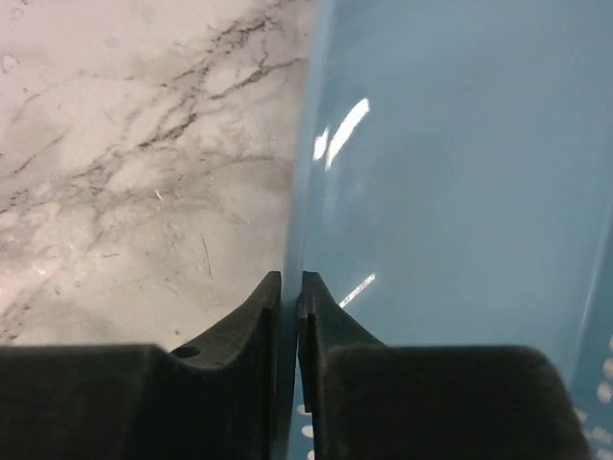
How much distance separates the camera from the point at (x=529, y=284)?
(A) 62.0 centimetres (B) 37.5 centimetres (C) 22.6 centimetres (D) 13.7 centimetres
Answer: C
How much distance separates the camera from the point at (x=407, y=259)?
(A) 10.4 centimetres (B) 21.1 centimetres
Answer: B
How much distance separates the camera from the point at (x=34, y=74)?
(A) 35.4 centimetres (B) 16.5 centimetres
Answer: B
